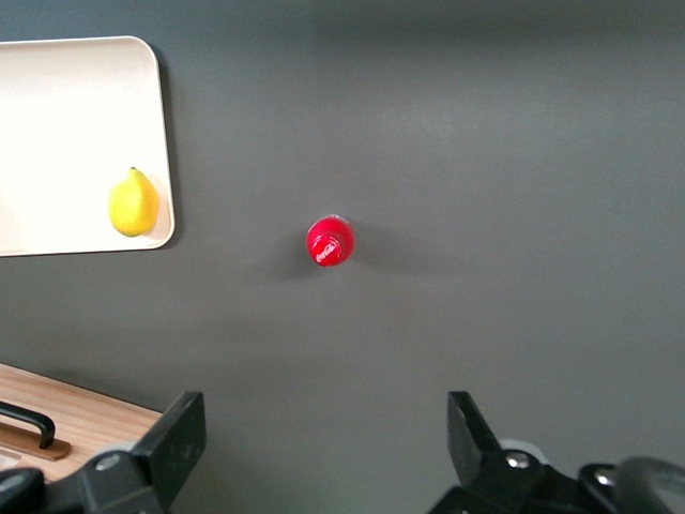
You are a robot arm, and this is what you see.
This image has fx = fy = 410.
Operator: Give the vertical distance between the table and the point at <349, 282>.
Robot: 0.0 centimeters
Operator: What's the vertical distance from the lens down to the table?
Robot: 54.4 centimeters
